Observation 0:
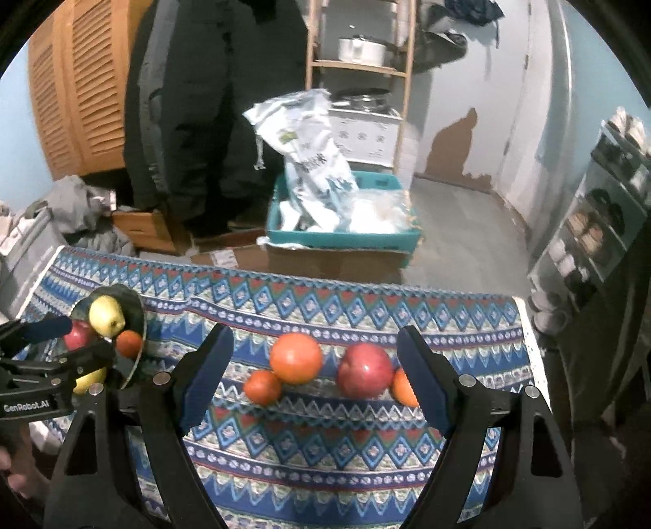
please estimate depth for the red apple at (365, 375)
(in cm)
26.6
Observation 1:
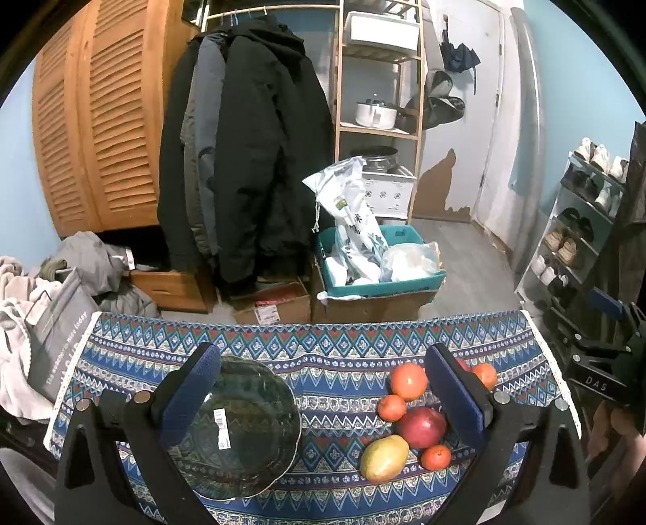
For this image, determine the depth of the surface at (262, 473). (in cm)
27.4
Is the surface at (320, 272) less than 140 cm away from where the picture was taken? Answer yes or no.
yes
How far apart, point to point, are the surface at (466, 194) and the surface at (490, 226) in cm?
32.8
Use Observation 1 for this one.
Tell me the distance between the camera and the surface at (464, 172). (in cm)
157.5
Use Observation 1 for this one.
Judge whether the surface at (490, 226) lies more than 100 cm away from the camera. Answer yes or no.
yes
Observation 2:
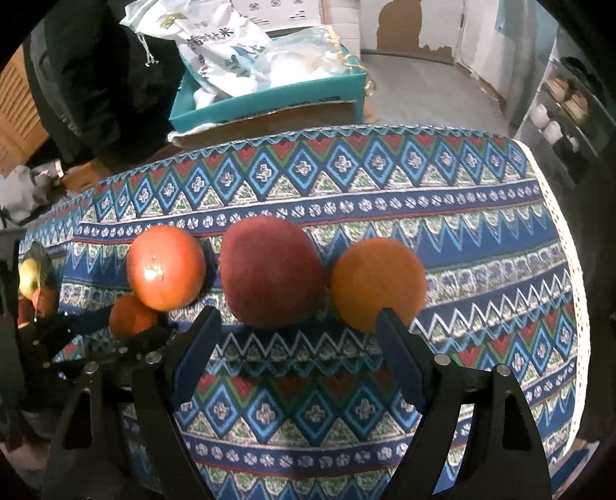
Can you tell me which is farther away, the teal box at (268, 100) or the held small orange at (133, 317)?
teal box
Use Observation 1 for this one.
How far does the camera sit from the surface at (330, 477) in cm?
26.2
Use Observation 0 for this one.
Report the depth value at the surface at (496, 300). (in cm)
37.0
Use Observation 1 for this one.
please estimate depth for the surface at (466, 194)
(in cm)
169.1
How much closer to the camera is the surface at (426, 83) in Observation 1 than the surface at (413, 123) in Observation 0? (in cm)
25.2
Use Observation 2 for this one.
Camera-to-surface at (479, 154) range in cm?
19.1
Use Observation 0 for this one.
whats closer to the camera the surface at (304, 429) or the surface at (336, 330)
surface at (304, 429)
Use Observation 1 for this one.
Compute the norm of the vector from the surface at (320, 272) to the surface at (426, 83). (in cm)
79.6
